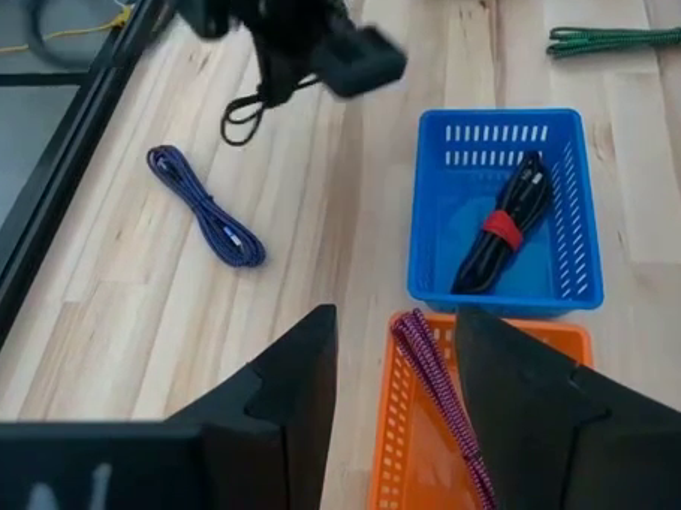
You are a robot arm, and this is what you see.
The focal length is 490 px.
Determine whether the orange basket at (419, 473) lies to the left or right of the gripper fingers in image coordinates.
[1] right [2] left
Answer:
[1] right
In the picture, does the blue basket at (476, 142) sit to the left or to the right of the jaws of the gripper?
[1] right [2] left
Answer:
[1] right
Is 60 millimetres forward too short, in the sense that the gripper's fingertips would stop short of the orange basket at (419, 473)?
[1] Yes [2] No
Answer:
[1] Yes
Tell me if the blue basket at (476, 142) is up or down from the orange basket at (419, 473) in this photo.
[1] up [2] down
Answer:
[1] up
